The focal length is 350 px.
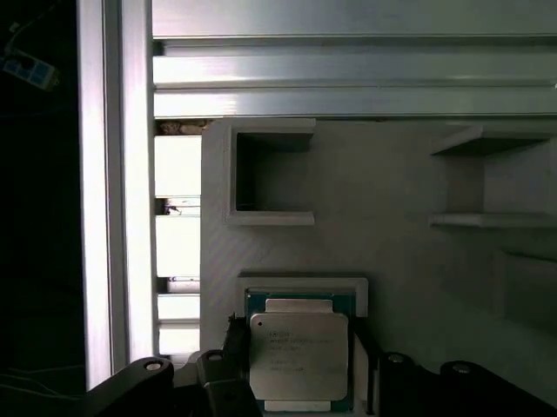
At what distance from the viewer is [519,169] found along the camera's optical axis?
0.465ft

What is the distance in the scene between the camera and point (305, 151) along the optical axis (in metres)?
0.16

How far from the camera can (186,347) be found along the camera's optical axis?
0.17 meters

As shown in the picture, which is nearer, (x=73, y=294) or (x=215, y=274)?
(x=215, y=274)

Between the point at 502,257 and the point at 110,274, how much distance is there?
194mm

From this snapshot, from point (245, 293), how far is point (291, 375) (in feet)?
0.13

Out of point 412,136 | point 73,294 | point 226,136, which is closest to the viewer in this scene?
point 226,136

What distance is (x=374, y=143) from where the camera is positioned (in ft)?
0.54

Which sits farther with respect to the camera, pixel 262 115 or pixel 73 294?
pixel 73 294

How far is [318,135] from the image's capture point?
16.7 cm

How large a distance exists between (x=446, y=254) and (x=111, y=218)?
167 millimetres

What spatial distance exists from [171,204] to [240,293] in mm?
58

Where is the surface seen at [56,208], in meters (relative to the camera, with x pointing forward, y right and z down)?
(0.983, -0.635, -0.020)

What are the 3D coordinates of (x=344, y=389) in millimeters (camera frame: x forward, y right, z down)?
(148, 29, 76)

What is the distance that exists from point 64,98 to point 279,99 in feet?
3.44

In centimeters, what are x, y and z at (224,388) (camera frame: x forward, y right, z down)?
(8.8, -1.4, 4.5)

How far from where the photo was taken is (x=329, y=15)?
6.75 inches

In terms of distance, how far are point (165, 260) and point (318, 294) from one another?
3.07 inches

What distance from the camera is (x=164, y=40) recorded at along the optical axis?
0.567 ft

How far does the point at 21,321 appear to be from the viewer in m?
0.99

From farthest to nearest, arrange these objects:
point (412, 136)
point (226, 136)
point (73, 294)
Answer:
point (73, 294), point (412, 136), point (226, 136)

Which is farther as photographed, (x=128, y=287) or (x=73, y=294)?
(x=73, y=294)

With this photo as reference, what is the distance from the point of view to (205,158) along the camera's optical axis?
16.8 centimetres
